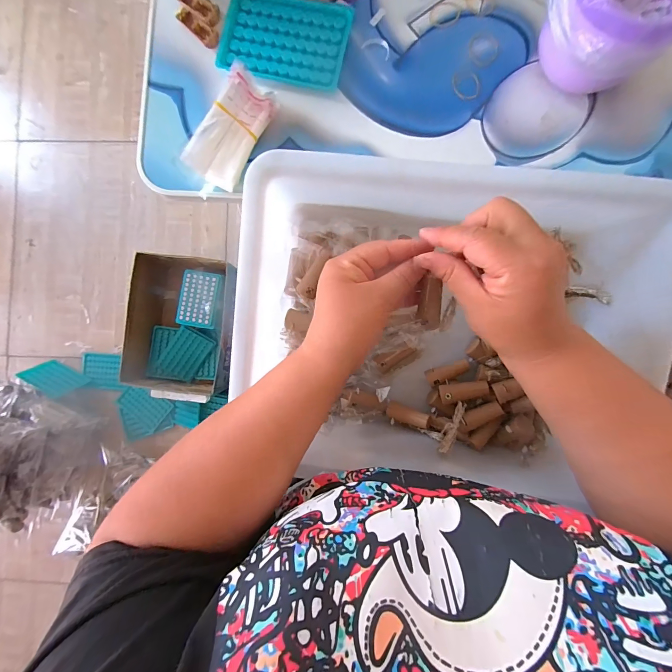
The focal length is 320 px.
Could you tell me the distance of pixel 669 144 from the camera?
333 mm

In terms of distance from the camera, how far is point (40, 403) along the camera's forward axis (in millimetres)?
762

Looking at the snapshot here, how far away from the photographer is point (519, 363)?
248 millimetres

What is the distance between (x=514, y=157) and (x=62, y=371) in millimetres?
1126

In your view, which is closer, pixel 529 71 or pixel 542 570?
pixel 542 570

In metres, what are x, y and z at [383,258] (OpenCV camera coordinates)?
(0.037, -0.061, 0.253)

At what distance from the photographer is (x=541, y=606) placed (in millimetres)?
174

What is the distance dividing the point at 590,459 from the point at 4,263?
55.73 inches

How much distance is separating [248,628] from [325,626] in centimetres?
3.9

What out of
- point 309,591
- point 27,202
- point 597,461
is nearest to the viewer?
point 309,591

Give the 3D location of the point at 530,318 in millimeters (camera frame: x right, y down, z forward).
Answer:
(128, -12, 214)

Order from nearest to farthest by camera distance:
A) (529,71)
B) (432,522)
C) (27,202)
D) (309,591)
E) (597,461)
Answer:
(309,591)
(432,522)
(597,461)
(529,71)
(27,202)

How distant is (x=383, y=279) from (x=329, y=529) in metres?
0.17

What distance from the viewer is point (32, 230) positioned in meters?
0.98

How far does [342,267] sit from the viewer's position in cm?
24.4

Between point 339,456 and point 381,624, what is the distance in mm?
171

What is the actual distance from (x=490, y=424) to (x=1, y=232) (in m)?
1.38

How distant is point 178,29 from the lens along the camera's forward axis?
1.169 ft

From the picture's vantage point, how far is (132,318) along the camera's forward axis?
78.1 centimetres

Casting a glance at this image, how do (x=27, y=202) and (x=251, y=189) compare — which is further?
(x=27, y=202)

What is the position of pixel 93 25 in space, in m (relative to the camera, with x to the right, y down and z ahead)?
(-0.733, -0.941, 0.981)

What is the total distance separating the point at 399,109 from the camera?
0.35 metres
